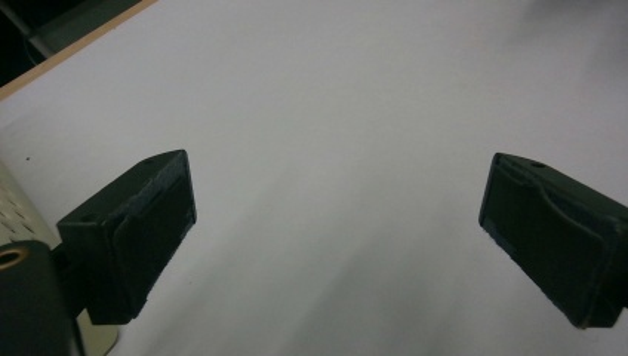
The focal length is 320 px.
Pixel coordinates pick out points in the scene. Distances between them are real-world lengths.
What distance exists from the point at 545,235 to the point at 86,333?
5.91 inches

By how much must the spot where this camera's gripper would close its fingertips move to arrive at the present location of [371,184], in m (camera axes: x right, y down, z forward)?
(0.018, 0.001, 0.047)

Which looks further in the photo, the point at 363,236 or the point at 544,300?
the point at 363,236

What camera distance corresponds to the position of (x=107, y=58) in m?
0.31

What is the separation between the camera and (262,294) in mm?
137

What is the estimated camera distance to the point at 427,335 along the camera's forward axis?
11.5cm

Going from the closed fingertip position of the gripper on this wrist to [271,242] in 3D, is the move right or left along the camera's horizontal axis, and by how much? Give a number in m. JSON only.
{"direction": "left", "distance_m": 0.030}

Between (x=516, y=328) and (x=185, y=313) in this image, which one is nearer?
(x=516, y=328)

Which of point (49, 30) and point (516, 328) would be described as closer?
point (516, 328)

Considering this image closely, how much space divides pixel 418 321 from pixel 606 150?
0.379 feet

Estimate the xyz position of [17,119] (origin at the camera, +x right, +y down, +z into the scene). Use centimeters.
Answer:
(-25.7, -5.1, 27.7)

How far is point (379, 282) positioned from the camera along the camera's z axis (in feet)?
0.43

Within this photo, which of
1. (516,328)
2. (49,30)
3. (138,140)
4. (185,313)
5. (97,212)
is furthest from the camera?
(49,30)

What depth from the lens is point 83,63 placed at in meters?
0.32

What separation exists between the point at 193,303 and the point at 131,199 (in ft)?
0.30

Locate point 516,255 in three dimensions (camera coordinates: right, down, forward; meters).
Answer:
(0.053, 0.020, 0.083)

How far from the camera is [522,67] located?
0.608ft

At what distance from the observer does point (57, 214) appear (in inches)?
7.64

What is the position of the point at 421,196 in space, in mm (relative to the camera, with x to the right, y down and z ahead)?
(50, 8, 149)

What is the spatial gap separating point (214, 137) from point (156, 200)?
0.14m

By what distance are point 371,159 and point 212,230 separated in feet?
0.29

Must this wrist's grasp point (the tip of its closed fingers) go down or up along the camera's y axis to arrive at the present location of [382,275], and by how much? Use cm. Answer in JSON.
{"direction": "down", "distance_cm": 3.8}

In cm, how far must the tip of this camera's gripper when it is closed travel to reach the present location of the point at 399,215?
4.7

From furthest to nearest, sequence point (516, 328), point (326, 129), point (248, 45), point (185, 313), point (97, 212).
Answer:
point (248, 45) → point (326, 129) → point (185, 313) → point (516, 328) → point (97, 212)

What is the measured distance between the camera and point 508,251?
3.38 inches

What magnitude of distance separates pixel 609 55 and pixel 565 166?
88mm

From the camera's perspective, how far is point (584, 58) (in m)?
0.18
